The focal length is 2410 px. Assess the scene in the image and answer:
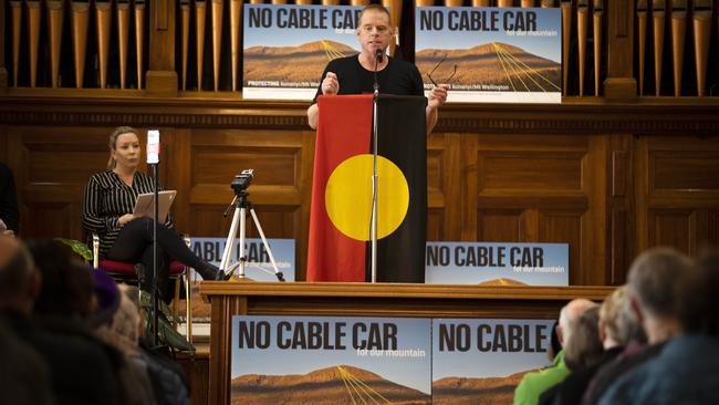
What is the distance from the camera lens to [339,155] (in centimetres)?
1187

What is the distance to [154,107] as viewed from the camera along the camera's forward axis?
17.1 m

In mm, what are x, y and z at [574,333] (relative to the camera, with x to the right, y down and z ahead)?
(635, 387, 7115)

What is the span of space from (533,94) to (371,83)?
445 cm

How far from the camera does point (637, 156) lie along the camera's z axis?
17438 millimetres

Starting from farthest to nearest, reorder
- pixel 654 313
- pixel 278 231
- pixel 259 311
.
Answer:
pixel 278 231, pixel 259 311, pixel 654 313

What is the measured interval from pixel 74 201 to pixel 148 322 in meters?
4.80

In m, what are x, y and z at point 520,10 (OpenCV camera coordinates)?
(1.13, -1.35, 16.99)

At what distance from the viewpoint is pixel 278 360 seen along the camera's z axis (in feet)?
34.8

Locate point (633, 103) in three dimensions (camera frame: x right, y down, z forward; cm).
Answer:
(197, -71, 1733)

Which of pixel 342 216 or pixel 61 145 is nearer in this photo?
pixel 342 216

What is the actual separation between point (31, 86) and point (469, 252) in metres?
3.70

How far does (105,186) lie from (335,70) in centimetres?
272

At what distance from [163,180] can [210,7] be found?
1.45 m

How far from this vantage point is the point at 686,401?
198 inches

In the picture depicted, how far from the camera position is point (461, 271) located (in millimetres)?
15090

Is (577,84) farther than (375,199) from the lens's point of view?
Yes

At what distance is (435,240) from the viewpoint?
677 inches

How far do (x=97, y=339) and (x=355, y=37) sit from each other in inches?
444

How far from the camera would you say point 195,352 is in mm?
13191

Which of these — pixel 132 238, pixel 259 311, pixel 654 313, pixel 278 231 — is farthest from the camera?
pixel 278 231

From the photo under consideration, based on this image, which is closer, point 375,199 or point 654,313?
point 654,313

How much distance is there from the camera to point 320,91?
12.7 metres
